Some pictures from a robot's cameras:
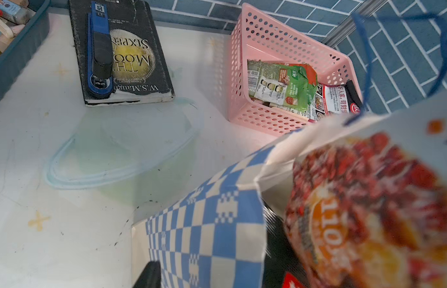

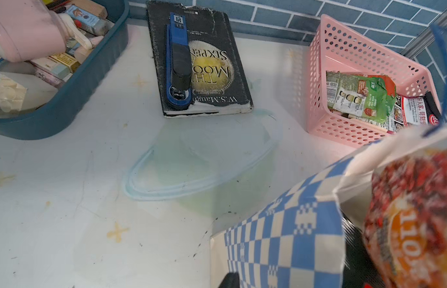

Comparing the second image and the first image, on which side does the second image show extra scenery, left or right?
left
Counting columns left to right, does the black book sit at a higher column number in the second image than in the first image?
yes
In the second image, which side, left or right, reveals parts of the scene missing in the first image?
left
